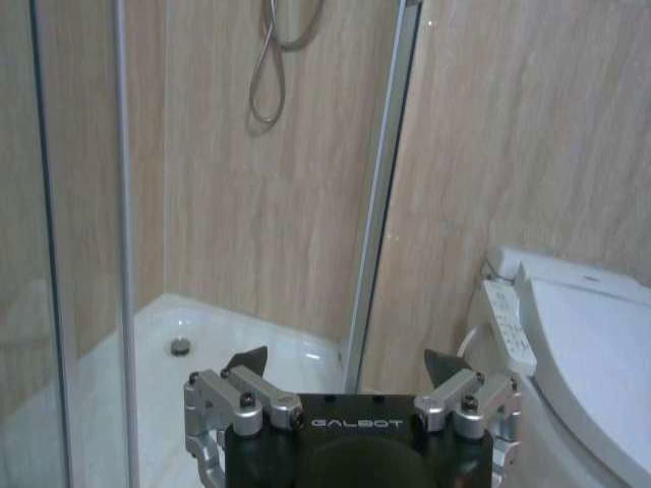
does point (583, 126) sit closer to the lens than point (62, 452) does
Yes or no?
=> No
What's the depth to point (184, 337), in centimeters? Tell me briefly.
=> About 130.9 centimetres.
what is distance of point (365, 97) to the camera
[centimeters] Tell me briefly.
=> Roughly 119.9 centimetres.
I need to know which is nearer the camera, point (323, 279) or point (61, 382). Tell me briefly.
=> It looks like point (61, 382) is nearer.
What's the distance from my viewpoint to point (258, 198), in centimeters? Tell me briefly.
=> I'd say 131.5 centimetres.
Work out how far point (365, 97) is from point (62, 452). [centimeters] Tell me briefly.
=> About 110.5 centimetres.
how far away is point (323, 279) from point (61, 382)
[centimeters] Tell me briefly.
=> About 88.5 centimetres.
